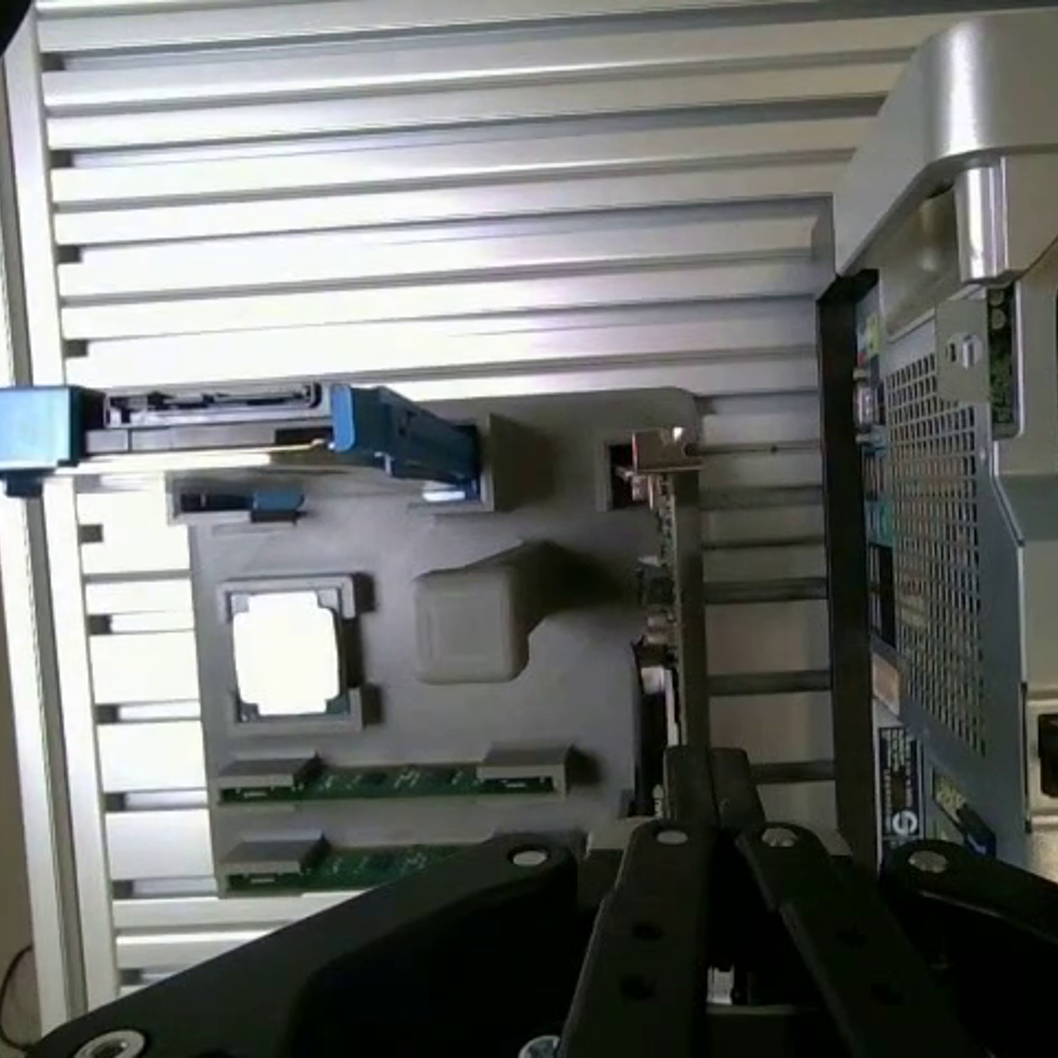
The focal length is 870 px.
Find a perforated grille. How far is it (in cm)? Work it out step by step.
Position in the image: (933, 430)
Edges: (928, 358), (944, 721)
Apparent size = √((944 − 928)² + (721 − 358)²) = 363 px
Physical size ≈ 10.9 cm
Distance from the camera = focal length × physical size ÷ apparent size = 870 × 10.9 ÷ 363 = 26.1 cm
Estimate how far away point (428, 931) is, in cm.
9.0
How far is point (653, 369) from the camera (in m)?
0.368
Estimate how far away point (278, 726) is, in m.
0.360
